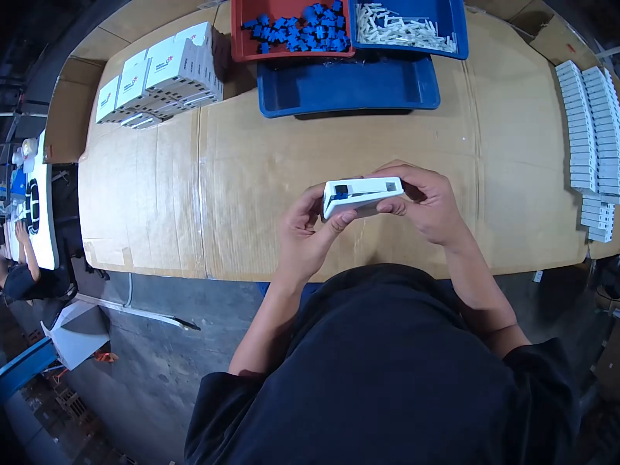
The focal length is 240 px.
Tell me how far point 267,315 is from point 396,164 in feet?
0.909

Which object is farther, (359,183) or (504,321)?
(504,321)

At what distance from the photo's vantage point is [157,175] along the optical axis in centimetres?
49.3

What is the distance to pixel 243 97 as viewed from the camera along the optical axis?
0.448 metres

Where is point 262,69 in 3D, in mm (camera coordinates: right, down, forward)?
(-99, -324, 386)

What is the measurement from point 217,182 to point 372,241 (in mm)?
350

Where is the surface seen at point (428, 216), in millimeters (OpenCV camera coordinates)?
(135, -19, 250)

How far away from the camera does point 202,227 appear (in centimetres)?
50.3

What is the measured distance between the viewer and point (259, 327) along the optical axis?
1.158ft

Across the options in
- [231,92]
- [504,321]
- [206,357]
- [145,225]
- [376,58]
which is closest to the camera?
[504,321]

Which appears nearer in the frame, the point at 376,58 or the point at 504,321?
the point at 504,321

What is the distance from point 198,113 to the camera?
1.512 feet

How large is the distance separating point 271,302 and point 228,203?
0.250 meters

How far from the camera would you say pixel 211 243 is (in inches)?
19.99

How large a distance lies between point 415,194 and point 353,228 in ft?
0.588

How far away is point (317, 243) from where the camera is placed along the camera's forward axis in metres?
0.288

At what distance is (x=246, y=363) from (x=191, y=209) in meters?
0.350

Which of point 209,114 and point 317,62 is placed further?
point 209,114

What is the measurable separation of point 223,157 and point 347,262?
0.342 meters

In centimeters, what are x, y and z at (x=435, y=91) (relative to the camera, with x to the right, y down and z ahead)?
(24.0, -27.8, 36.0)

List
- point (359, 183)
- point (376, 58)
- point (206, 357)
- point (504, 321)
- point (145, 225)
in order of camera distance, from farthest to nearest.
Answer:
1. point (206, 357)
2. point (145, 225)
3. point (376, 58)
4. point (504, 321)
5. point (359, 183)

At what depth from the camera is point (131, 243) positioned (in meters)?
0.534

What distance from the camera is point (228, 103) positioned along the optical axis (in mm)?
452
